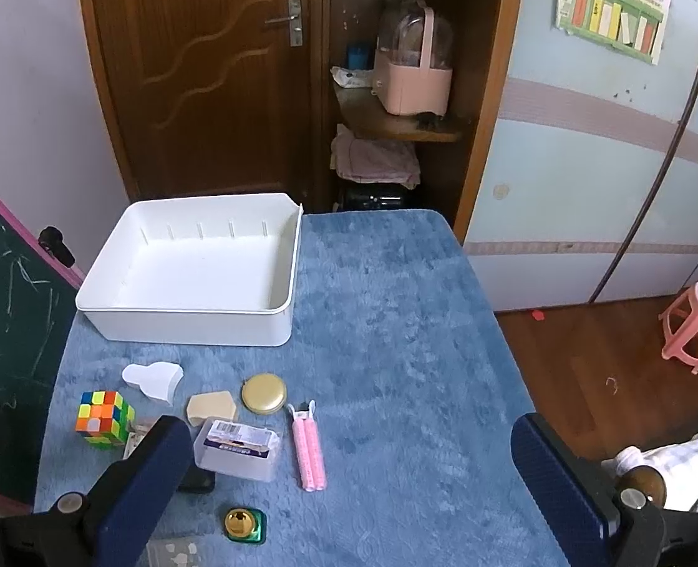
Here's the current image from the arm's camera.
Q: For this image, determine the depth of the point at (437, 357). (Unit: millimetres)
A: 494 millimetres, roughly.
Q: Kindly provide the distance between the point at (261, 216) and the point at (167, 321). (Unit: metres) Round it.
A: Around 0.25 metres, point to point.
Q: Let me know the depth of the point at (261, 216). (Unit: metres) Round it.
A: About 0.62 metres from the camera.
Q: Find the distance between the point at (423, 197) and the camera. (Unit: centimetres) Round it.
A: About 125 centimetres.
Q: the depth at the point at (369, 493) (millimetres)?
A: 370 millimetres.
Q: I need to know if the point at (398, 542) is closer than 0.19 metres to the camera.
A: no
